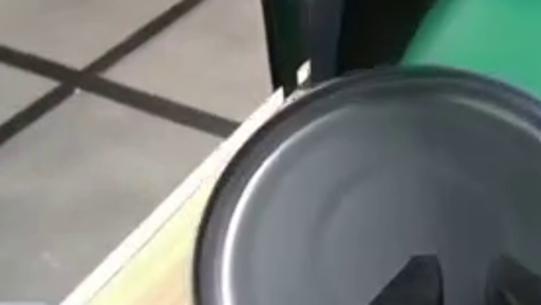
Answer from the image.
Camera-to-point (107, 229) range (centimetres)?
Answer: The depth is 150 cm.
Please tell me whether point (18, 264) or point (52, 126) is farther from the camera.
Answer: That's point (52, 126).
Is the camera closer to point (296, 130) than to point (148, 178)? Answer yes or no.
Answer: yes
